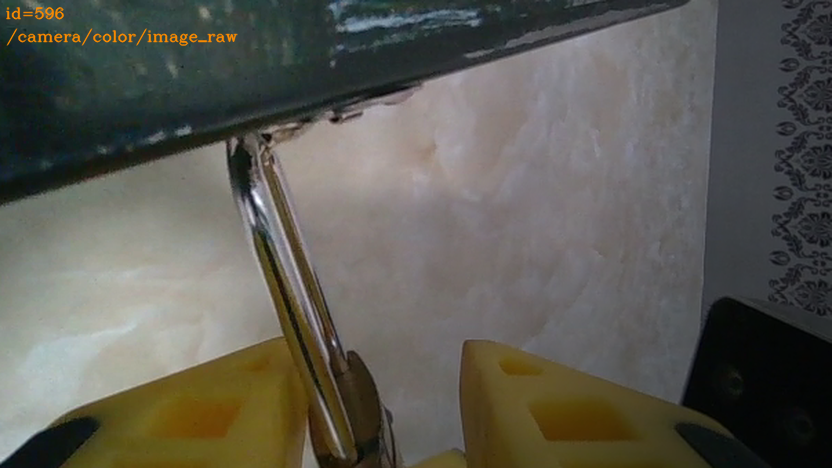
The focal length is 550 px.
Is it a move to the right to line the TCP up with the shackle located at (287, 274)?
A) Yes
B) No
B) No
